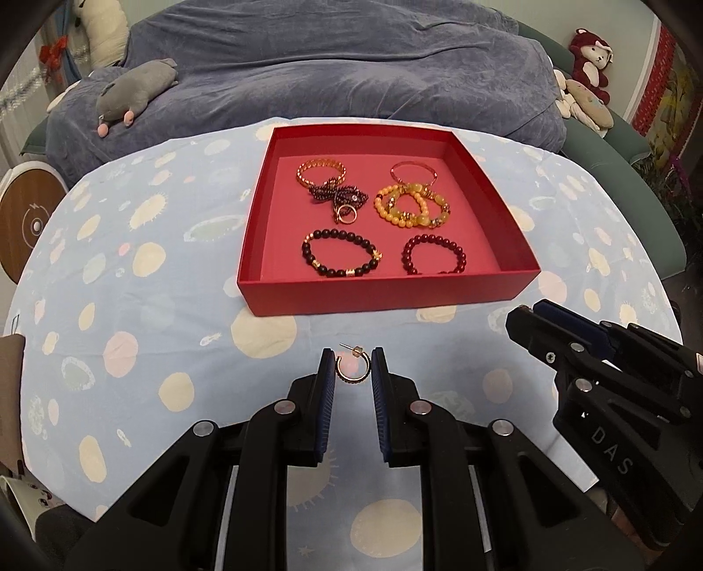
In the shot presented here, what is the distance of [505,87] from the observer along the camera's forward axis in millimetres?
780

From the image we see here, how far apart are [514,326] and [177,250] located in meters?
0.298

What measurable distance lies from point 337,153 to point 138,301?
0.301 m

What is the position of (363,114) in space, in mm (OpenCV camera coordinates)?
(35, -541, 735)

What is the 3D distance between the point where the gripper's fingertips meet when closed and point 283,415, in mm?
60

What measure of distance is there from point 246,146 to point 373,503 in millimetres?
453

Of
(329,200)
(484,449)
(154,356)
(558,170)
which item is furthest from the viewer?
(558,170)

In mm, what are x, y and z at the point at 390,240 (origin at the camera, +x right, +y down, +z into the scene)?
(37, -44, 258)

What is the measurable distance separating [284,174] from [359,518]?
0.355 m

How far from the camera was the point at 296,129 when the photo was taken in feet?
0.976

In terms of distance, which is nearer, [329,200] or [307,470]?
[307,470]

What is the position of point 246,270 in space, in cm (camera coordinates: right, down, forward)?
(-7.6, -1.1, 18.3)

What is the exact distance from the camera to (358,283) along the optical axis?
17.8 cm

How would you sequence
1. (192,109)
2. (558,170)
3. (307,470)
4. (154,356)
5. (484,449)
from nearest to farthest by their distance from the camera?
(484,449), (307,470), (154,356), (558,170), (192,109)

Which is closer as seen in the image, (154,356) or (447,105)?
(154,356)

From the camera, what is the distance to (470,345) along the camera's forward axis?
0.674 feet

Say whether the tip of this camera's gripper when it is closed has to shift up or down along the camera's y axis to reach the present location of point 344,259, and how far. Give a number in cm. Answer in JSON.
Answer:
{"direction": "up", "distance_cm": 5.8}

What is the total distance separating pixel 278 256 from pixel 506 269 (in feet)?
0.725

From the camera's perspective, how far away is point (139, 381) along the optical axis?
166 mm

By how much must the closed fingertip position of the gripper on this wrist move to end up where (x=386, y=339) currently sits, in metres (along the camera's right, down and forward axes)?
(0.027, 0.007, 0.075)

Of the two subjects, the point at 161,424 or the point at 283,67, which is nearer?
the point at 161,424

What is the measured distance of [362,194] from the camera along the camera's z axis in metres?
0.285

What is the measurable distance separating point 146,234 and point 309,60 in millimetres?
1019

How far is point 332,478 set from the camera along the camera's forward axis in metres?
0.148

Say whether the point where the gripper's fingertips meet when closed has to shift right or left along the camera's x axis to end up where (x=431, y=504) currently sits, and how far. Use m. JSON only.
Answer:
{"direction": "right", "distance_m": 0.018}

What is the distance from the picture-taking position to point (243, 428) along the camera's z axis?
0.073 m

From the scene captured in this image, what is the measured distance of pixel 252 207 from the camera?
205 mm
